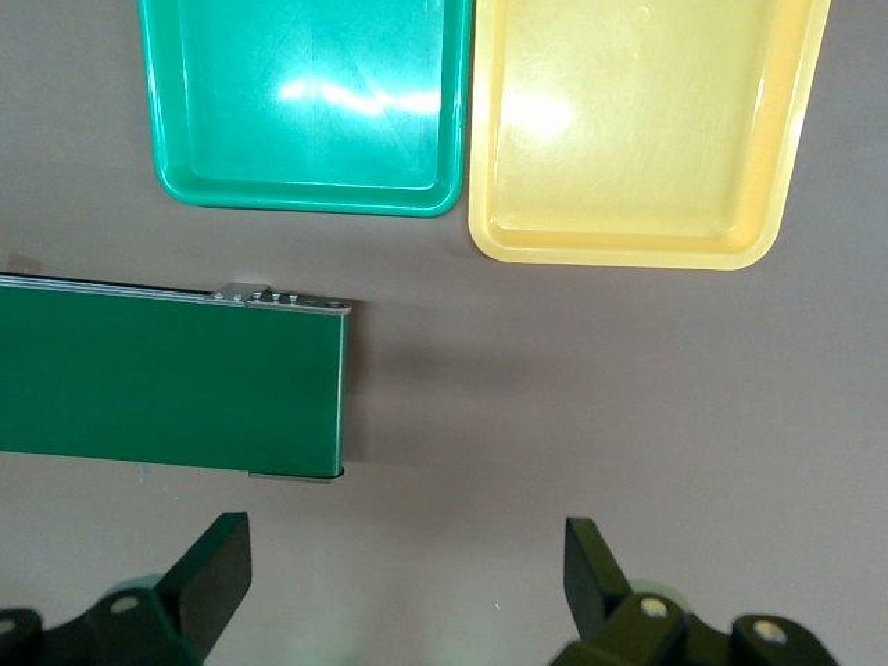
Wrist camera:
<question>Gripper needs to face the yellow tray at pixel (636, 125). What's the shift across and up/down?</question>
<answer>17.3 cm right, 20.2 cm up.</answer>
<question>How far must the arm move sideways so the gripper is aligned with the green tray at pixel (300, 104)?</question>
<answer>10.9 cm left.</answer>
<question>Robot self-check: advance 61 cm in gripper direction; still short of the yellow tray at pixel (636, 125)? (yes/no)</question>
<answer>No.</answer>
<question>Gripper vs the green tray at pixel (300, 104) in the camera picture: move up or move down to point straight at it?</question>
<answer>Up.</answer>
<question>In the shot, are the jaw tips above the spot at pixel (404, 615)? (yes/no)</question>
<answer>Yes.</answer>
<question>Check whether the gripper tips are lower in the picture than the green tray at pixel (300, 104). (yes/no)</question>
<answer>Yes.</answer>
